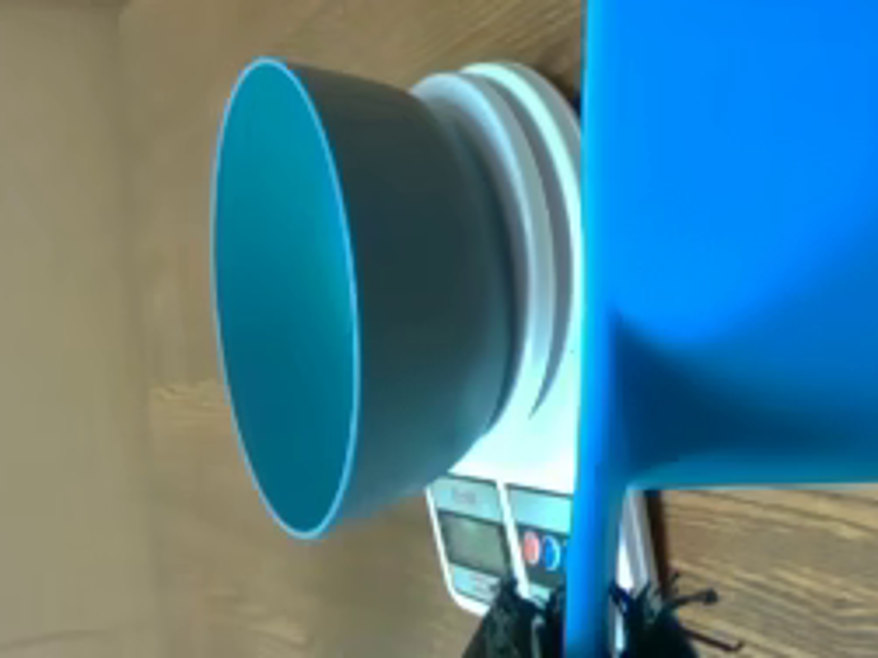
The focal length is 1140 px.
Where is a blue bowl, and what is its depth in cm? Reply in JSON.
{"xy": [355, 211], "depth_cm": 33.2}
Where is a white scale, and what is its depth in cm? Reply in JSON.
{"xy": [501, 495], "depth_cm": 44.2}
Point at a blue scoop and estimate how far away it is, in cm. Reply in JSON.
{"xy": [869, 22], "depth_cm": 8.9}
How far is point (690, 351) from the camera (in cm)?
9.0
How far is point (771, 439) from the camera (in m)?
0.095
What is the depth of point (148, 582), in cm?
112.4
